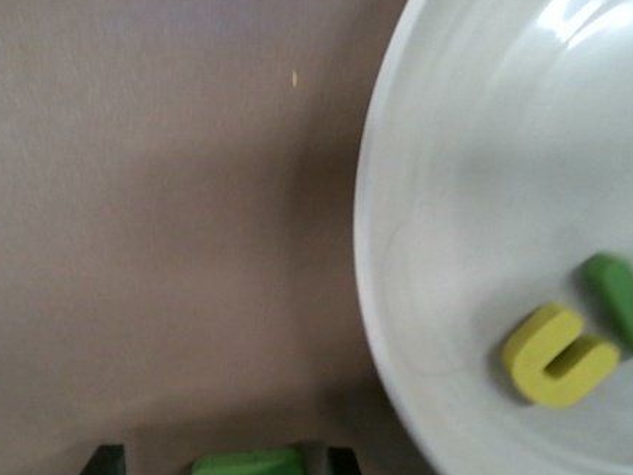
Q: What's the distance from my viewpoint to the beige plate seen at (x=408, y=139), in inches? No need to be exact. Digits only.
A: 5
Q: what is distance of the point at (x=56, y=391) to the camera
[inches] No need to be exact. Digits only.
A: 6
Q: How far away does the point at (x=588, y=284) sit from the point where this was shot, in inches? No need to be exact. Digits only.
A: 6
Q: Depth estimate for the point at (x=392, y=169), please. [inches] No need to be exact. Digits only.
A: 5
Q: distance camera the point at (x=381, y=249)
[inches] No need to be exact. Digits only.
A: 5
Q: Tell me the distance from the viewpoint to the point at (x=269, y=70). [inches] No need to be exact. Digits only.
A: 6
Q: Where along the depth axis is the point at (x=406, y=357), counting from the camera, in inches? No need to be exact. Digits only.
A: 5
